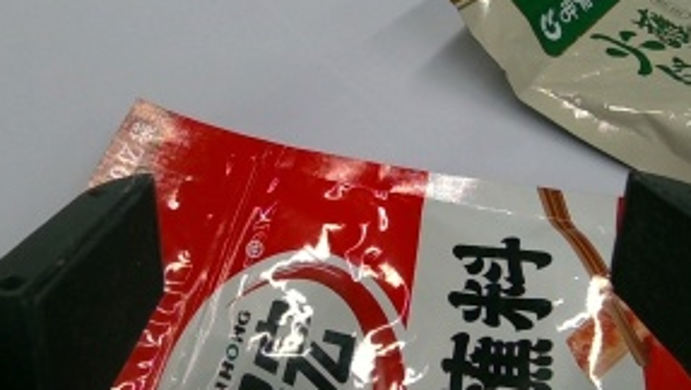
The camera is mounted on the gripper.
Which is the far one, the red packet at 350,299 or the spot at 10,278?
The red packet at 350,299
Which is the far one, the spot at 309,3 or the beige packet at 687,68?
The spot at 309,3
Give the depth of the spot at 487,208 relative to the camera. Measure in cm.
Around 16.4 centimetres
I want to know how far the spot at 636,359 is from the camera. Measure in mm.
Around 131 millimetres
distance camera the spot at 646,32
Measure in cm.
Around 20.8 centimetres
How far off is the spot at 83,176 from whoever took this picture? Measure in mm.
Around 180 millimetres
